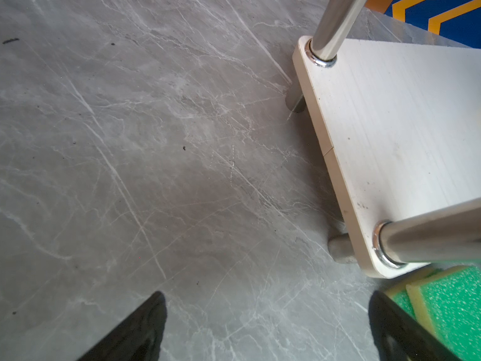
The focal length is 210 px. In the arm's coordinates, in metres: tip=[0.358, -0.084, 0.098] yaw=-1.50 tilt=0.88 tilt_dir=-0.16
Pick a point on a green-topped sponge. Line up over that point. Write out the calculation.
Green-topped sponge: pixel (456, 309)
Going straight down, the gripper lands at: (238, 292)
Gap right in the picture: about 0.167 m
Gap up in the picture: about -0.014 m
Picture right, in the arm's axes = (cos(yaw), sin(yaw)) = (cos(-1.50), sin(-1.50)) = (0.071, -0.997)
Picture up, in the arm's axes = (-sin(yaw), cos(yaw)) = (0.997, 0.071)
Move = gap right * picture right + gap up * picture up = 0.167 * (0.071, -0.997) + (-0.014) * (0.997, 0.071) = (-0.002, -0.167) m
Target = tip + move = (0.358, -0.084) + (-0.002, -0.167) = (0.356, -0.251) m
Length of the move = sqrt((-0.002)^2 + (-0.167)^2) = 0.167 m
Lined up before the move (within 0.02 m)? 0.167 >= 0.02, so no
